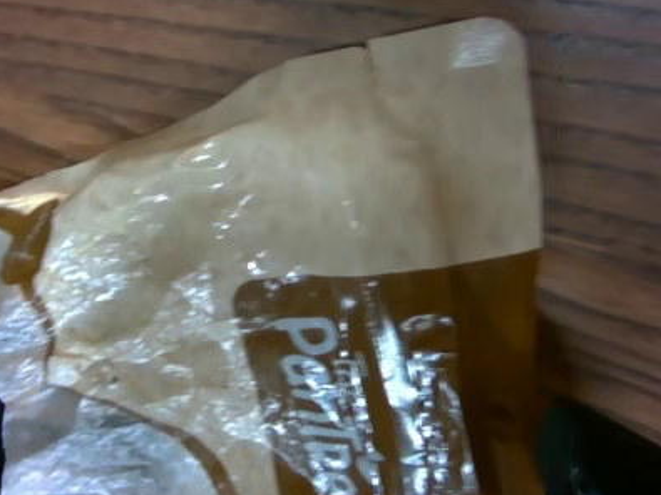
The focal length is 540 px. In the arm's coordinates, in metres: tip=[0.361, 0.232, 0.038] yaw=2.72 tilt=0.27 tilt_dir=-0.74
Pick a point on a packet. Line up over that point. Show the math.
Packet: at (233, 301)
Spot straight below the gripper: (319, 332)
Gap right in the picture ≈ -0.021 m
Gap up in the picture ≈ 0.005 m
Picture right, in the arm's axes = (cos(yaw), sin(yaw)) = (cos(2.72), sin(2.72)) = (-0.912, 0.409)
Picture up, in the arm's axes = (-sin(yaw), cos(yaw)) = (-0.409, -0.912)
Move = gap right × picture right + gap up × picture up = -0.021 × (-0.912, 0.409) + 0.005 × (-0.409, -0.912) = (0.017, -0.013) m
Target = tip + move = (0.361, 0.232) + (0.017, -0.013) = (0.378, 0.219) m
Distance to move = √(0.017² + (-0.013)²) = 0.021 m
Lined up before the move (within 0.02 m)? 0.021 ≥ 0.02, so no
